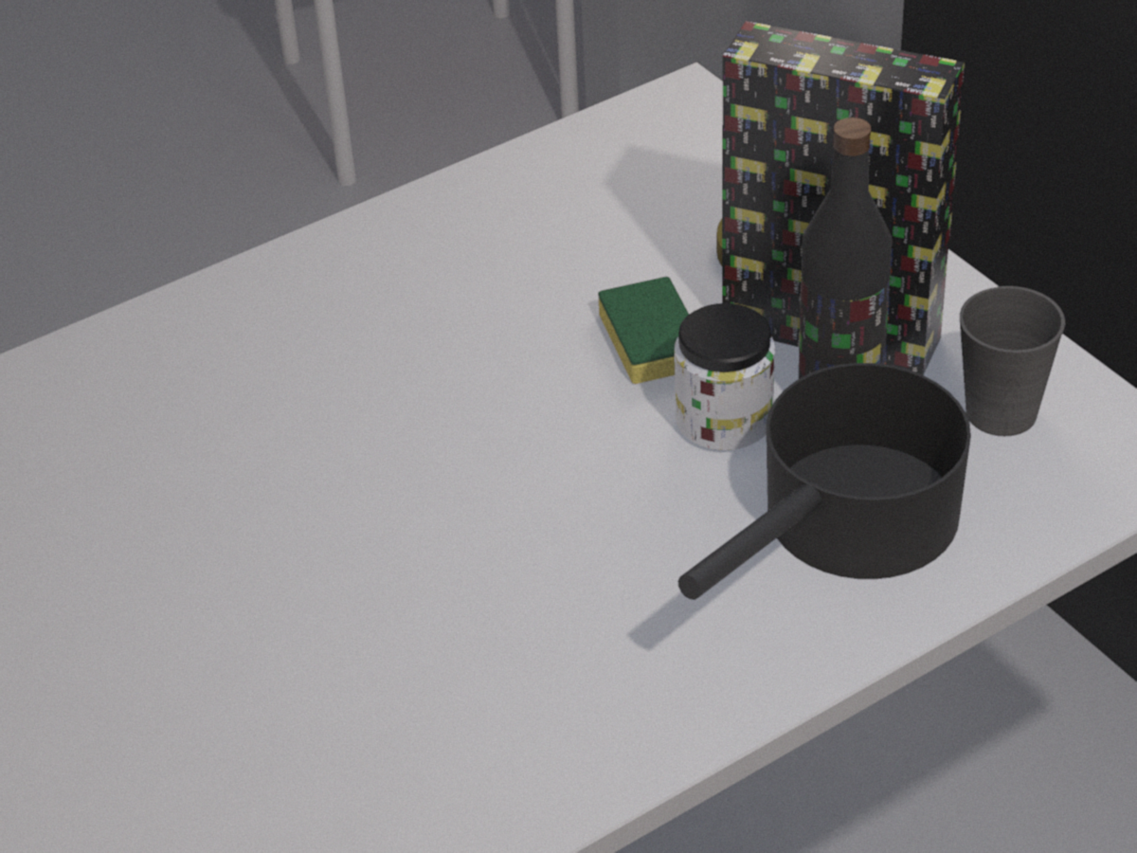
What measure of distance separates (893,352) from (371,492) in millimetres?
493

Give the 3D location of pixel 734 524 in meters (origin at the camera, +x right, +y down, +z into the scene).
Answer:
(0.143, 0.084, 1.969)

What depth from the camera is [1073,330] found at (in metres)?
2.639

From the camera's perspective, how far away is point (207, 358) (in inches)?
85.25

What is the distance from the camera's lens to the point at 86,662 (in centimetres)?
188.3

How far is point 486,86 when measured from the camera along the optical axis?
3.862m

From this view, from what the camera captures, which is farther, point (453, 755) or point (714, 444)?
point (714, 444)

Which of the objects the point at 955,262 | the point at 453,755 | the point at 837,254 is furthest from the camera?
the point at 955,262

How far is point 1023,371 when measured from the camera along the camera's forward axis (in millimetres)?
1972

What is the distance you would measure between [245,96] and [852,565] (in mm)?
2222

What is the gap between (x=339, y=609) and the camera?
1.915 metres

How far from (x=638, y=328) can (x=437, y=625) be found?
1.256 feet

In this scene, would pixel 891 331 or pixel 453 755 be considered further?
pixel 891 331

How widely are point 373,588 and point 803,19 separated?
2024mm

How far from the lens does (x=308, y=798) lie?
5.801ft

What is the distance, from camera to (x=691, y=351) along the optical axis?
6.491ft

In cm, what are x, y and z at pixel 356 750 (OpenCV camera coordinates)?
(-16.6, 25.4, 180.2)
